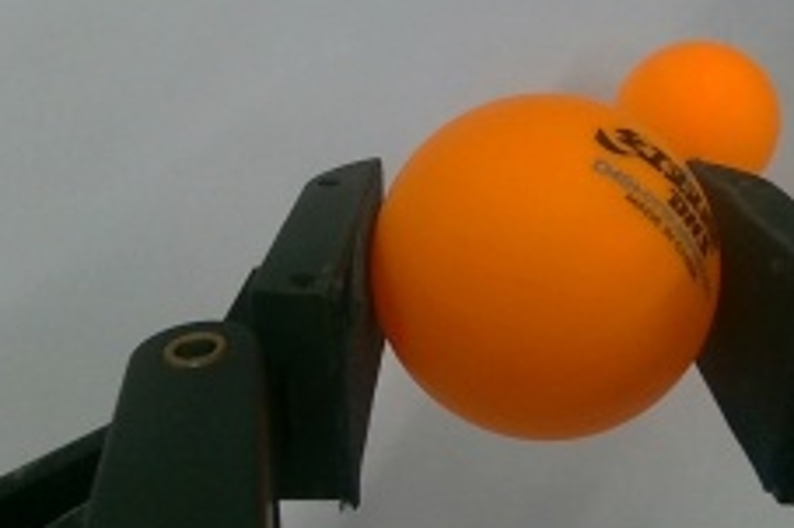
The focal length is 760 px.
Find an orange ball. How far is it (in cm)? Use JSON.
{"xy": [536, 267], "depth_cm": 8.0}
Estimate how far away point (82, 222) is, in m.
0.161
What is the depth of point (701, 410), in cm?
17.4
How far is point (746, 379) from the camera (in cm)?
8.6
